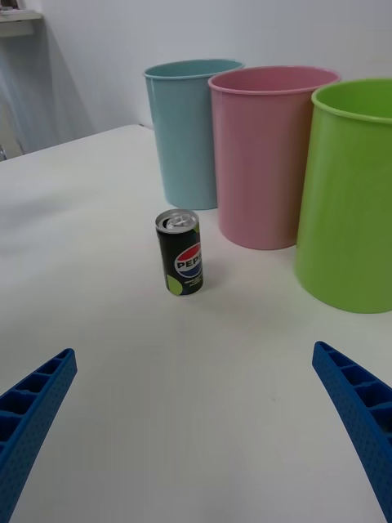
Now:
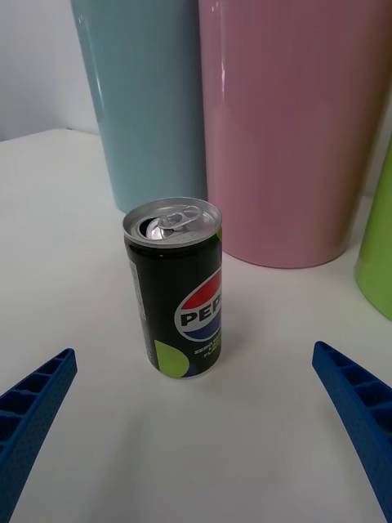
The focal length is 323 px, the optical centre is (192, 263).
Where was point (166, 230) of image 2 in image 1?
[173, 225]
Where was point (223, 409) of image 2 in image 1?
[195, 310]
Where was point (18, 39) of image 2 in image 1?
[108, 54]
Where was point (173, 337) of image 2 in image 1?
[174, 273]
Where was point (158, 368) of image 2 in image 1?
[169, 289]
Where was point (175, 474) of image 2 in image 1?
[167, 329]
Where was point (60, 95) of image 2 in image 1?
[136, 99]
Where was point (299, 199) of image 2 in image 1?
[260, 210]
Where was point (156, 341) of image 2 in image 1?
[167, 275]
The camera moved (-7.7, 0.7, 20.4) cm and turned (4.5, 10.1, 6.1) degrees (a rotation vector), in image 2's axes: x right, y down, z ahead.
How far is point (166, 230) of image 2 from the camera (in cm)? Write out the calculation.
In image 1: (173, 225)
Lens distortion: small
Corrected for the turn = (173, 225) rotated by (-4.5, -10.1, -6.1) degrees = (112, 255)
Parallax in x = 112 − 166 = -54 px
Pixels from centre = 112 − 192 = -80 px
Depth = (focal length × move right − pixels from centre × move ahead) ÷ parallax = (323 × (-7.7) − (-80) × 20.4) ÷ (-54) = (-2487.1 − (-1632)) ÷ (-54) = -855.1 ÷ (-54) = 15.8 cm
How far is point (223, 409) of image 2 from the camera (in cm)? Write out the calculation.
In image 1: (195, 310)
Lens distortion: small
Corrected for the turn = (195, 310) rotated by (-4.5, -10.1, -6.1) degrees = (144, 340)
Parallax in x = 144 − 223 = -79 px
Pixels from centre = 144 − 192 = -48 px
Depth = (focal length × move right − pixels from centre × move ahead) ÷ parallax = (323 × (-7.7) − (-48) × 20.4) ÷ (-79) = (-2487.1 − (-979.2)) ÷ (-79) = -1507.9 ÷ (-79) = 19.1 cm
